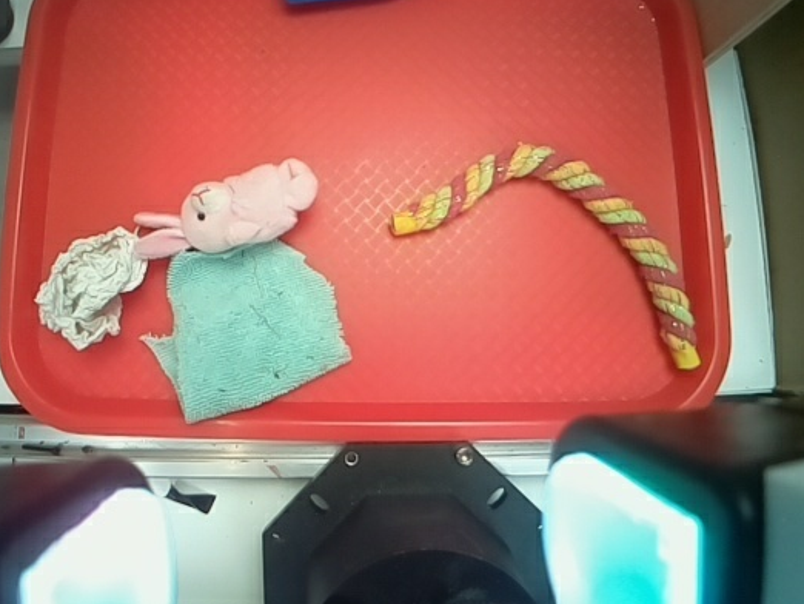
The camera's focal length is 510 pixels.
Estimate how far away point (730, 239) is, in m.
0.297
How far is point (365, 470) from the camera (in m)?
0.258
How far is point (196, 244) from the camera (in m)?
0.265
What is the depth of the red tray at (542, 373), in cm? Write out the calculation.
Real span ≈ 41.0 cm
Opposite edges: (8, 184), (716, 184)
Span in pixels = 716 - 8 = 708 px
Distance = focal length · real span / span in pixels = 510 · 41.0 / 708 = 29.5 cm
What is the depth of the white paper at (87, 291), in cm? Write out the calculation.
Real span ≈ 6.4 cm
Opposite edges: (65, 338), (120, 226)
Span in pixels = √((120 - 65)² + (338 - 226)²) = 125 px
Distance = focal length · real span / span in pixels = 510 · 6.4 / 125 = 26.1 cm
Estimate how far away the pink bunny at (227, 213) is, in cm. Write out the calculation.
Real span ≈ 10.0 cm
Opposite edges: (140, 241), (318, 186)
Span in pixels = √((318 - 140)² + (241 - 186)²) = 186 px
Distance = focal length · real span / span in pixels = 510 · 10.0 / 186 = 27.4 cm
